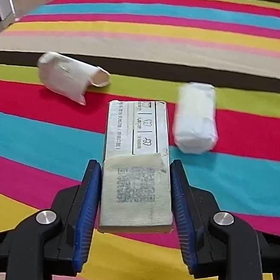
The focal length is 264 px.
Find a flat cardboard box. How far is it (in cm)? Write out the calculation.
Location: (137, 164)
Opposite edges: (102, 166), (169, 166)
Size in the image = 169 - 102 = 67 px
Physical size ≈ 3.0 cm
Depth = focal length * physical size / size in the image = 264 * 3.0 / 67 = 11.8 cm
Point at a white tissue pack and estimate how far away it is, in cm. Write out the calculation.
Location: (195, 117)
Opposite edges: (174, 118), (215, 118)
Size in the image = 215 - 174 = 41 px
Physical size ≈ 4.2 cm
Depth = focal length * physical size / size in the image = 264 * 4.2 / 41 = 27.0 cm
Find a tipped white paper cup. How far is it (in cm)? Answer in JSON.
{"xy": [70, 77], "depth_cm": 31.8}
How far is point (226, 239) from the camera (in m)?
0.066
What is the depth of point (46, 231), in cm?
6.8
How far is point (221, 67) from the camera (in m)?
0.368
